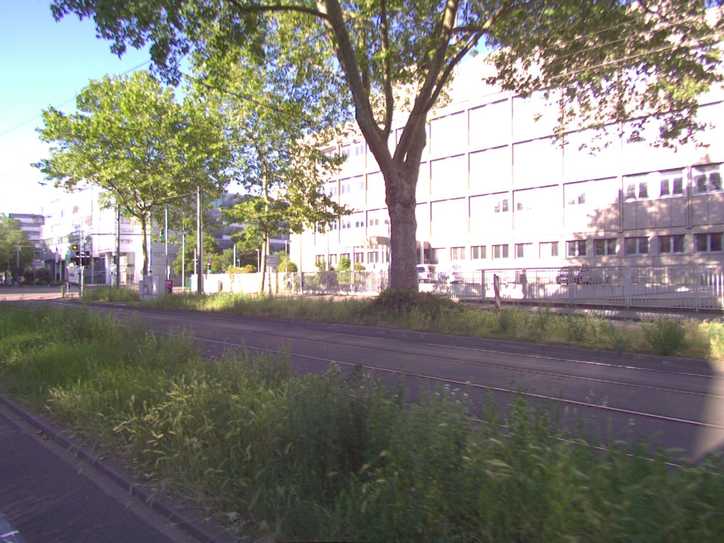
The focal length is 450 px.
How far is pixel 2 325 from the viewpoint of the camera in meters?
10.1

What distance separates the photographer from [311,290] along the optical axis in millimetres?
44317

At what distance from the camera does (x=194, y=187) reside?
2814 centimetres

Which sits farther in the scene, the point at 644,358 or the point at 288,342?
the point at 288,342

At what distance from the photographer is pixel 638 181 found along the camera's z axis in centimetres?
4010

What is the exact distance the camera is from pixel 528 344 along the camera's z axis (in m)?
9.78

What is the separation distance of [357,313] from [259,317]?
405 centimetres

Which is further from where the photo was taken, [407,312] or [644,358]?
[407,312]

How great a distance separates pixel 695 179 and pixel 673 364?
37378 millimetres

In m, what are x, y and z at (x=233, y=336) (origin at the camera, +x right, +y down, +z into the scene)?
(-3.49, 1.72, 11.99)

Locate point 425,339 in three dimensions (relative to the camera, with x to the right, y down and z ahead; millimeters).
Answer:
(1546, 1636, 11372)

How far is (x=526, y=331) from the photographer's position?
409 inches

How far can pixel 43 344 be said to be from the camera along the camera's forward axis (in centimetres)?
705

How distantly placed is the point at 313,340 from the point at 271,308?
19.5 feet

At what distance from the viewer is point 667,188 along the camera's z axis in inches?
1816

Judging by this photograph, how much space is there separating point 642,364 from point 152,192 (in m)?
27.2

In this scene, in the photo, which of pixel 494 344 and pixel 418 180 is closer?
pixel 494 344

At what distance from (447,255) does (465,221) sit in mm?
4100

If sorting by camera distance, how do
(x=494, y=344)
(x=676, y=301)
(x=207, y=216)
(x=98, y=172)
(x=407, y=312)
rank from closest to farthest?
(x=494, y=344), (x=407, y=312), (x=676, y=301), (x=98, y=172), (x=207, y=216)

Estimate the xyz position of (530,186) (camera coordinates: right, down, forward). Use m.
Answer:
(16.34, -8.09, 45.36)

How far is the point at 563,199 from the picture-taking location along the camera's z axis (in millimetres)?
43642

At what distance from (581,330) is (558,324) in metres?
0.58

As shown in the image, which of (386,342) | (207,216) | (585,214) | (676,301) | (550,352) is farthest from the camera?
(585,214)
